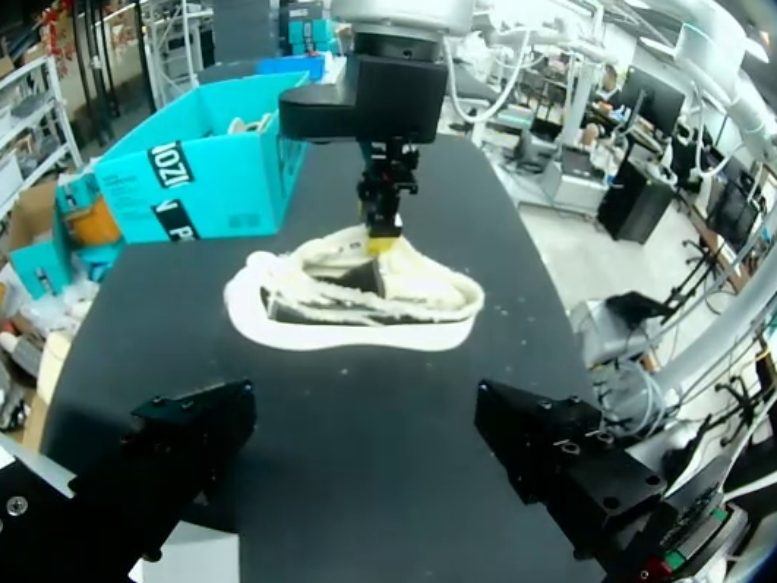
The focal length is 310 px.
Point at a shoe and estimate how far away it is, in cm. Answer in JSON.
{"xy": [328, 295], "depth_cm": 25.4}
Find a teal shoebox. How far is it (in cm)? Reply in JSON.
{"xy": [185, 177], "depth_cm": 33.8}
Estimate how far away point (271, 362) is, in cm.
29.9
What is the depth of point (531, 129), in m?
1.998
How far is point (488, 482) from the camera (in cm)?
21.9
